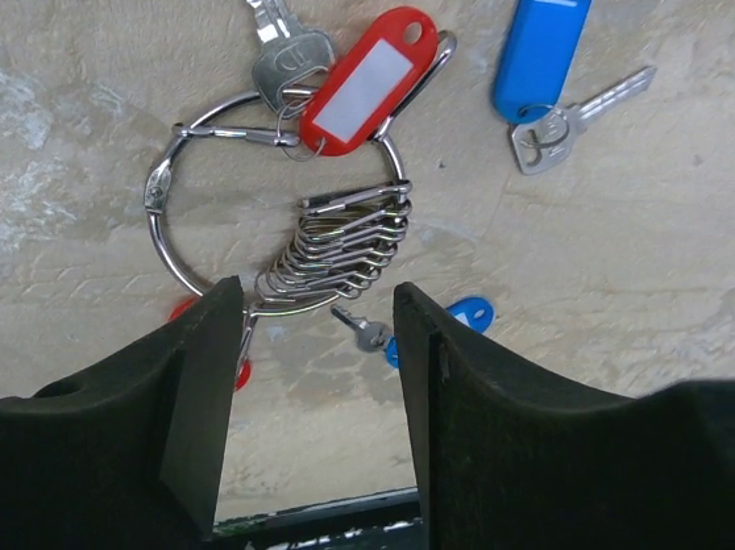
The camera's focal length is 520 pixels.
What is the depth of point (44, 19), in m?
0.130
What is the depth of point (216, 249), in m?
0.175
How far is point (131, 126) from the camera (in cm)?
14.8
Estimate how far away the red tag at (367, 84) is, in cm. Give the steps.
Actual size ≈ 4.9 cm
Opposite edges: (310, 149), (427, 16)
Size in pixels = √((427 - 310)² + (149 - 16)²) = 177 px
Depth = focal length · actual size / size in pixels = 520 · 4.9 / 177 = 14.4 cm
